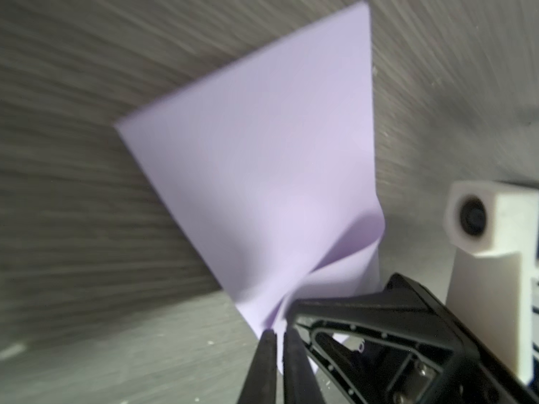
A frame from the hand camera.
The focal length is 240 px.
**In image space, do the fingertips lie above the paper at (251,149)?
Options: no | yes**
no

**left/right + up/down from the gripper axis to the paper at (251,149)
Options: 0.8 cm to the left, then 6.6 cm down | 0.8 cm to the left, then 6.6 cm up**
0.8 cm to the left, then 6.6 cm up

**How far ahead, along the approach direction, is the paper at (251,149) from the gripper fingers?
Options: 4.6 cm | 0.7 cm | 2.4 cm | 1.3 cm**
2.4 cm

